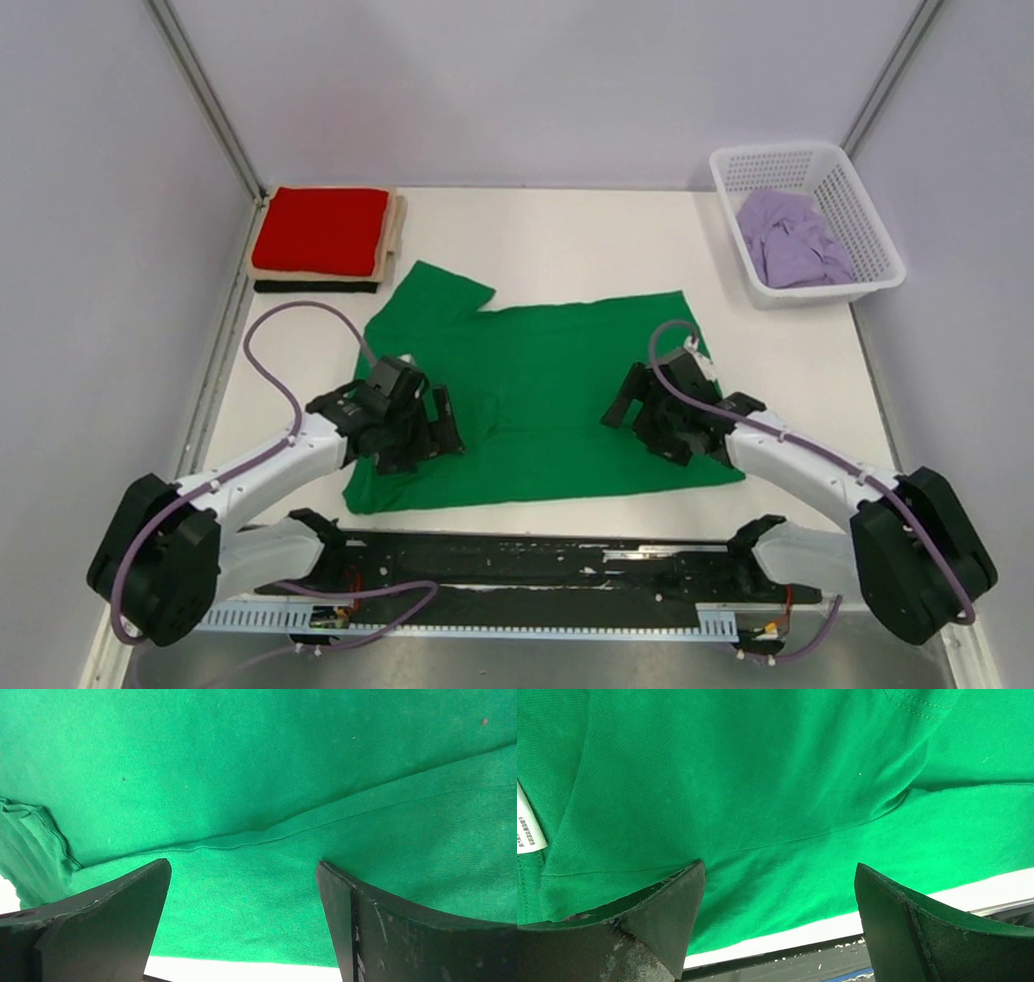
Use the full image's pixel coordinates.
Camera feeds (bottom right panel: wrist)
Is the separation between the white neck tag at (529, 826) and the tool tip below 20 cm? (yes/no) yes
